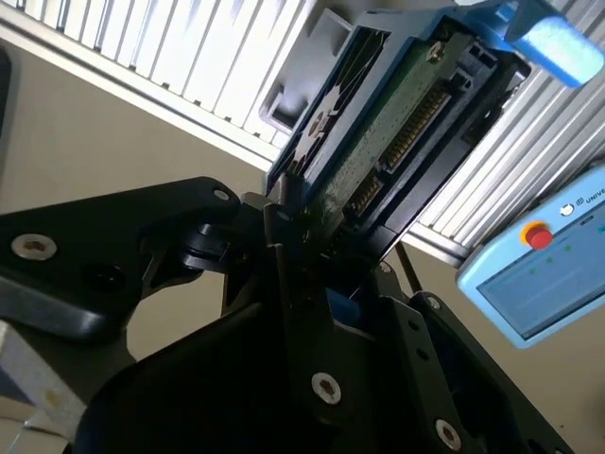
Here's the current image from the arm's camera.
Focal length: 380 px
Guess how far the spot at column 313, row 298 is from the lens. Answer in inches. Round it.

4 in.

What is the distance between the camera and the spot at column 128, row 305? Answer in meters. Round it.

Depth: 0.07 m.

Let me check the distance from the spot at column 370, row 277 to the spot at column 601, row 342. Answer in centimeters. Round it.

That's roughly 231 cm.

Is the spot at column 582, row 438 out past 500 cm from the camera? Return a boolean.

False

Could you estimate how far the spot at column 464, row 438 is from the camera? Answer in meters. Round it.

The camera is 0.07 m from the spot at column 464, row 438.

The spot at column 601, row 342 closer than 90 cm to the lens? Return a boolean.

False

